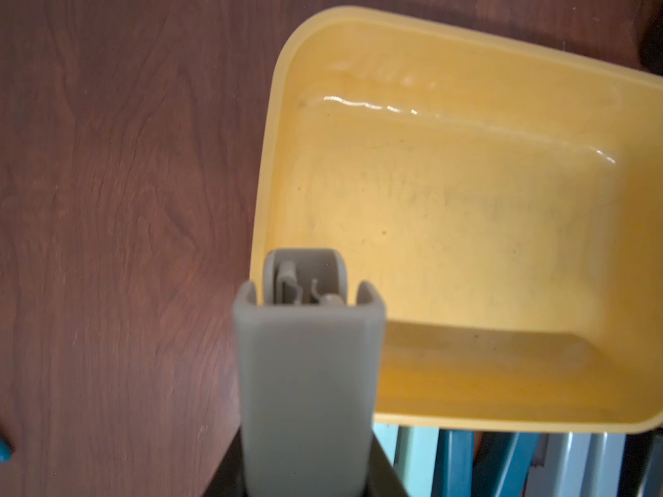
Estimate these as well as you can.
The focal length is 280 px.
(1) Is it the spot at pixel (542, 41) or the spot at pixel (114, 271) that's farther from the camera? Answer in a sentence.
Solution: The spot at pixel (542, 41) lies farther out.
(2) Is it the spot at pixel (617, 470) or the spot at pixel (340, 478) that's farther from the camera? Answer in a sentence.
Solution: The spot at pixel (617, 470) lies farther out.
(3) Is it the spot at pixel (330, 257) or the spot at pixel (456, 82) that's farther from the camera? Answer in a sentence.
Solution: The spot at pixel (456, 82) lies farther out.
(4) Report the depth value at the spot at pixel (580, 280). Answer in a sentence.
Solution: It's 303 mm away.
